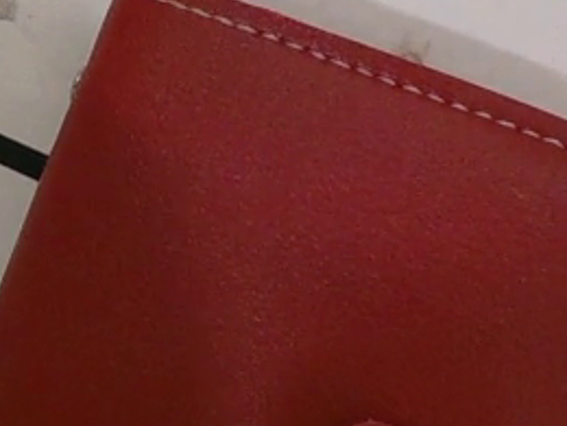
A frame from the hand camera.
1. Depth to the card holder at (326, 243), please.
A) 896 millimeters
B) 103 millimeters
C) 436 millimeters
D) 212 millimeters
B)
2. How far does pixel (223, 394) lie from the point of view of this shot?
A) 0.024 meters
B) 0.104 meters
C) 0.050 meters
B)
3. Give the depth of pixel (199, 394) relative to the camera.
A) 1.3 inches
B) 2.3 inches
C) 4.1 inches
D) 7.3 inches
C)
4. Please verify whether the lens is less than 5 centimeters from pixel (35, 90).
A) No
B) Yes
A)
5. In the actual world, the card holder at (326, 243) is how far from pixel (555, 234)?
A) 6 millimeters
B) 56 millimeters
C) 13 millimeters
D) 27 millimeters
D)
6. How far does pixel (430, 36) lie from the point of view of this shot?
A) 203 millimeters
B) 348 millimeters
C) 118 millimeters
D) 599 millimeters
C)
